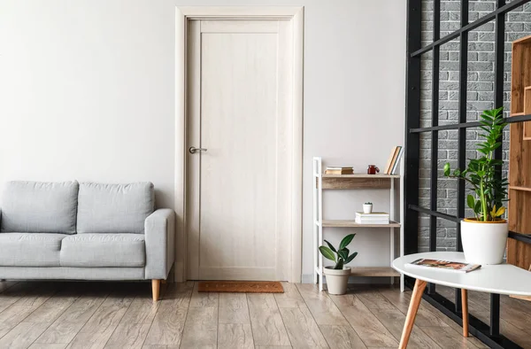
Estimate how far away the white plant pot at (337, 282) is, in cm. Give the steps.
Opposite edges: (332, 266), (332, 294)
Physical span ≈ 20.0 cm
Span in pixels = 294 - 266 = 28 px
Focal length ≈ 610 px
Depth = focal length * physical span / span in pixels = 610 * 20.0 / 28 = 435.7 cm
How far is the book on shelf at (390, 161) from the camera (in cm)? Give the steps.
Opposite edges: (397, 146), (386, 174)
Physical span ≈ 22.1 cm
Span in pixels = sqrt((397 - 386)^2 + (174 - 146)^2) = 30 px
Depth = focal length * physical span / span in pixels = 610 * 22.1 / 30 = 449.4 cm
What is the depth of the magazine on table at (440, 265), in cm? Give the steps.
Opposite edges: (410, 262), (478, 268)
Physical span ≈ 29.4 cm
Span in pixels = sqrt((478 - 410)^2 + (268 - 262)^2) = 68 px
Depth = focal length * physical span / span in pixels = 610 * 29.4 / 68 = 263.7 cm
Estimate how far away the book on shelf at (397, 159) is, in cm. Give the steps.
Opposite edges: (401, 146), (393, 174)
Physical span ≈ 21.2 cm
Span in pixels = sqrt((401 - 393)^2 + (174 - 146)^2) = 29 px
Depth = focal length * physical span / span in pixels = 610 * 21.2 / 29 = 445.9 cm
